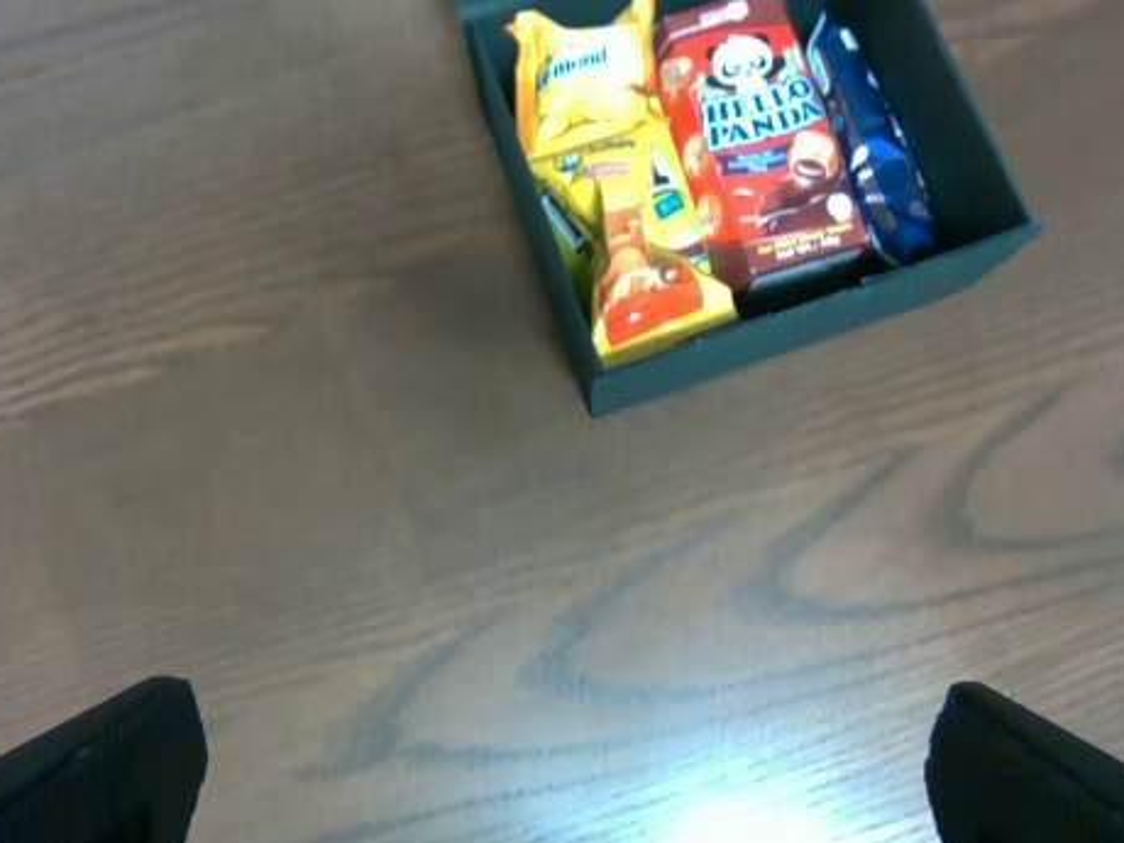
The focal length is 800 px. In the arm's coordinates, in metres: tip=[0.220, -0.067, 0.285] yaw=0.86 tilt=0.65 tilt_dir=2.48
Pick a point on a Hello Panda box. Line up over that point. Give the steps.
Hello Panda box: pixel (739, 96)
Where the gripper would land: (580, 630)
Offset right in the image ~ 0.075 m
Offset up in the image ~ 0.251 m
Image right, in the arm's axes = (cos(yaw), sin(yaw)) = (cos(0.86), sin(0.86)) = (0.652, 0.758)
Image up, in the arm's axes = (-sin(yaw), cos(yaw)) = (-0.758, 0.652)
Move = offset right * image right + offset up * image up = 0.075 * (0.652, 0.758) + 0.251 * (-0.758, 0.652) = (-0.141, 0.221) m
Target = tip + move = (0.220, -0.067) + (-0.141, 0.221) = (0.079, 0.154) m
Length of the move = sqrt((-0.141)**2 + 0.221**2) = 0.262 m
Lined up before the move (within 0.02 m)? 0.262 >= 0.02, so no
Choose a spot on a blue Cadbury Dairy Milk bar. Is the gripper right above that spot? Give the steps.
Blue Cadbury Dairy Milk bar: pixel (885, 174)
Where the gripper would land: (580, 630)
Offset right in the image ~ 0.146 m
Offset up in the image ~ 0.215 m
Image right, in the arm's axes = (cos(yaw), sin(yaw)) = (cos(0.86), sin(0.86)) = (0.652, 0.758)
Image up, in the arm's axes = (-sin(yaw), cos(yaw)) = (-0.758, 0.652)
Move = offset right * image right + offset up * image up = 0.146 * (0.652, 0.758) + 0.215 * (-0.758, 0.652) = (-0.068, 0.251) m
Target = tip + move = (0.220, -0.067) + (-0.068, 0.251) = (0.152, 0.184) m
Length of the move = sqrt((-0.068)**2 + 0.251**2) = 0.260 m
Lined up (within 0.02 m)? 0.260 >= 0.02, so no
